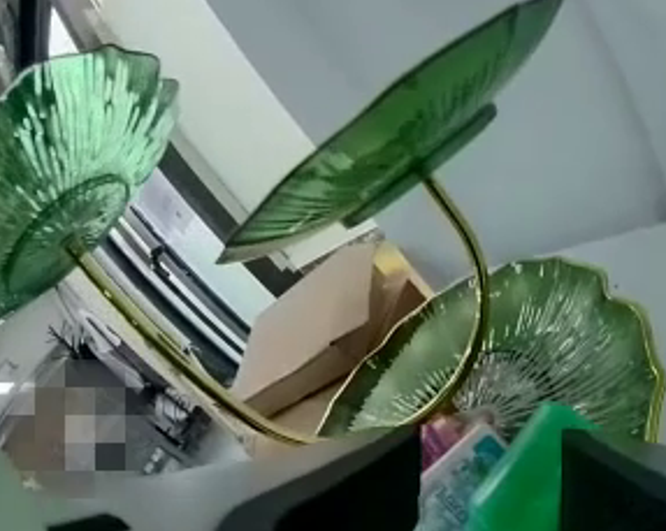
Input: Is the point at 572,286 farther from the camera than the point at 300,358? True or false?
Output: false
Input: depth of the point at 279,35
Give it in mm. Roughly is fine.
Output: roughly 399 millimetres
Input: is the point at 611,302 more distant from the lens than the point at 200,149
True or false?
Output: false
